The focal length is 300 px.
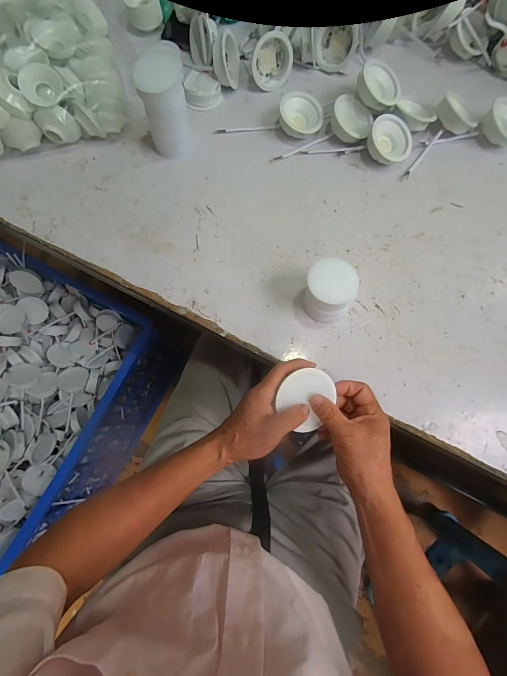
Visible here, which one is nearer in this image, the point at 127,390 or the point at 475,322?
the point at 475,322

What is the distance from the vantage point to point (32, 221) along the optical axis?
464 millimetres

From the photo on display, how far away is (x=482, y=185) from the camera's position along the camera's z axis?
0.48 m

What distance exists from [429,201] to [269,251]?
26.6 centimetres

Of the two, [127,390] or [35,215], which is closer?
[35,215]

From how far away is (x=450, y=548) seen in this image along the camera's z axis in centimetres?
86.9

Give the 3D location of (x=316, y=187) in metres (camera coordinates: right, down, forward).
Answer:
(0.100, -0.237, 0.479)

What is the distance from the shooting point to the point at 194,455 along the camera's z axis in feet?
1.04

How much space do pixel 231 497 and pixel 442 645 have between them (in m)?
0.28

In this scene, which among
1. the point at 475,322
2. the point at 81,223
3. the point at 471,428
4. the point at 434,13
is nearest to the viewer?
the point at 471,428

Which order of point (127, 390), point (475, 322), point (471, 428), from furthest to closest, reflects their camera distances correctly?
point (127, 390) > point (475, 322) > point (471, 428)

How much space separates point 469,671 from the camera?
10.48 inches

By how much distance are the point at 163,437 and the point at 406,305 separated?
41.6 centimetres

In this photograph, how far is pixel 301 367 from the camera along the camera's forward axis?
1.119ft

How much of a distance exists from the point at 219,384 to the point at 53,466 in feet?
1.62

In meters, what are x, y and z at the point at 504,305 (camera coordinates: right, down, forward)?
(0.351, -0.046, 0.425)

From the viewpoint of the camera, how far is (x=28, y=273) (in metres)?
0.79

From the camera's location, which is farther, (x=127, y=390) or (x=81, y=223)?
(x=127, y=390)

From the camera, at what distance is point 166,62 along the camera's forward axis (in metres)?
0.41

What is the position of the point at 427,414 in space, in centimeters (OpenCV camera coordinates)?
(22.4, 9.8, 39.0)

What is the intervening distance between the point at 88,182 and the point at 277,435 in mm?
481

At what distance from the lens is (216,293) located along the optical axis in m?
0.43

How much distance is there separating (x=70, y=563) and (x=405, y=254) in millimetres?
543
